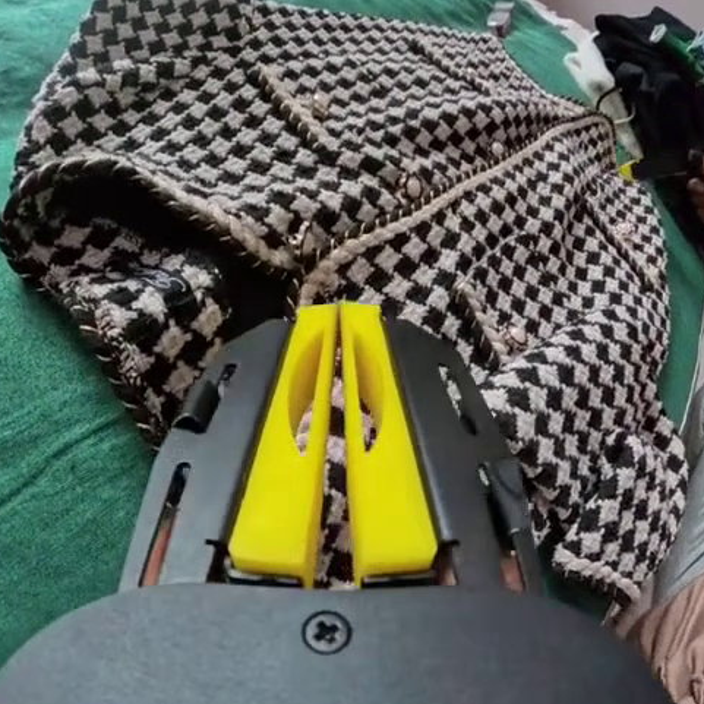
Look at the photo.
Input: Length of the straight line joining the spot at 492,243 and the checkered jacket @ 394,173?
Output: 10.3 cm
Input: Length of the straight line joining the spot at 671,47 and the spot at 611,82?
Output: 13.5 cm
Input: Length of the straight line joining the spot at 9,488 and the spot at 701,236?
Output: 96.7 cm
Input: Length of the straight line joining the spot at 107,186 and the spot at 622,202?
Output: 55.6 cm
Input: From this vantage point, how far off is the checkered jacket @ 394,173?
Output: 29.9 cm
Input: From the camera, how far is the spot at 671,47?
Output: 45.1 cm
